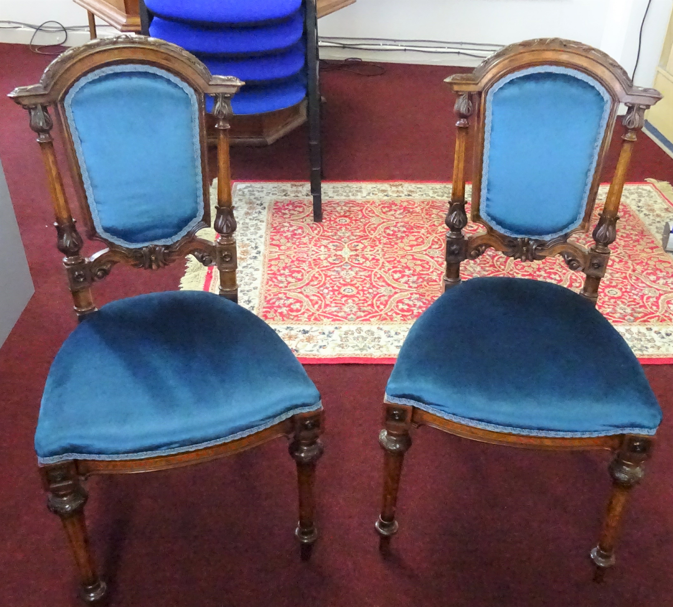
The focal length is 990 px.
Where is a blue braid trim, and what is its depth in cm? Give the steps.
Position in the image: (179, 449)
Edge pixels: (40, 463), (320, 408)
Span in the image = sqrt((320 - 40)^2 + (463 - 408)^2) = 285 px
Real span ≈ 43.6 cm
Depth = focal length * real span / span in the image = 990 * 43.6 / 285 = 151.5 cm
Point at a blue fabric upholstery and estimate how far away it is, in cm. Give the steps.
Position in the image: (166, 379)
Edge pixels: (43, 402), (295, 359)
Span in the image = sqrt((295 - 43)^2 + (402 - 359)^2) = 256 px
Real span ≈ 39.7 cm
Depth = focal length * real span / span in the image = 990 * 39.7 / 256 = 153.5 cm
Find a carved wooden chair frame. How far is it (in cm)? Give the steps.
Position in the image: (146, 257)
Edge pixels: (101, 596), (114, 39)
Span in the image = sqrt((114 - 101)^2 + (596 - 39)^2) = 557 px
Real span ≈ 88.8 cm
Depth = focal length * real span / span in the image = 990 * 88.8 / 557 = 157.8 cm
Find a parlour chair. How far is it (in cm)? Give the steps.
Position in the image: (155, 338)
Edge pixels: (102, 593), (122, 35)
Span in the image = sqrt((122 - 102)^2 + (593 - 35)^2) = 558 px
Real span ≈ 88.9 cm
Depth = focal length * real span / span in the image = 990 * 88.9 / 558 = 157.7 cm
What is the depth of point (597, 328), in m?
1.635
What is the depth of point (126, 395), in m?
1.498
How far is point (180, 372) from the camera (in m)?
1.540
